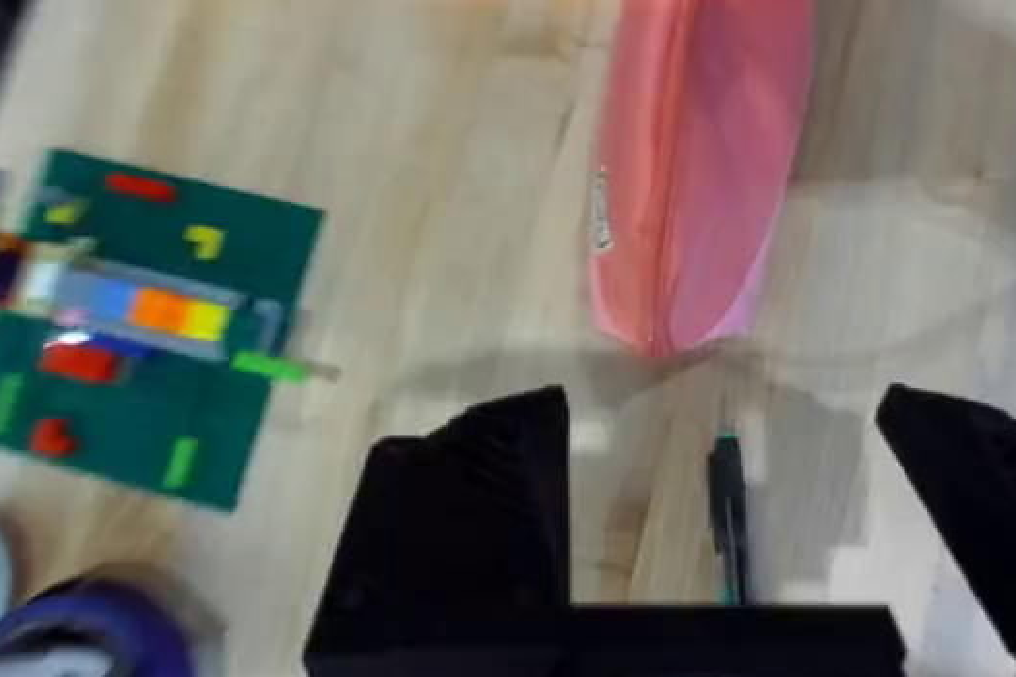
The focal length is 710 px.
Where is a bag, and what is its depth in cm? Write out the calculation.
Position in the image: (710, 78)
Edges: (600, 157), (786, 187)
Size in the image = √((786 - 600)² + (187 - 157)²) = 188 px
True size ≈ 8.3 cm
Distance from the camera = focal length · true size / size in the image = 710 · 8.3 / 188 = 31.3 cm
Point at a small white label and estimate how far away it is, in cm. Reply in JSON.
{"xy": [602, 239], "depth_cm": 33.4}
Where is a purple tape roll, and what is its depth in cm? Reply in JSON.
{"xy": [97, 610], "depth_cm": 30.5}
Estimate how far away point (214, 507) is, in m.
0.357
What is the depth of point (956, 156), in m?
0.357
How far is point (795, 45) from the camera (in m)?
0.325
